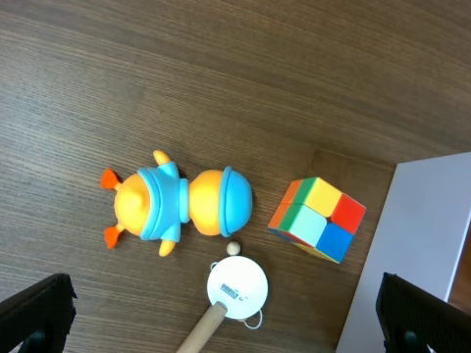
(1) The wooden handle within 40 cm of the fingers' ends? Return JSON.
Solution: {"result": true}
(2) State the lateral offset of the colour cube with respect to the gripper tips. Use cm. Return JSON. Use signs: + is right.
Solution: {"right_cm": 6.9}
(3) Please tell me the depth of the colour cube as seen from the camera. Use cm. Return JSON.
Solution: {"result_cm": 24.3}
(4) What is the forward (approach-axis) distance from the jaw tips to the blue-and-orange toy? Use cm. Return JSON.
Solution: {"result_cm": 12.0}
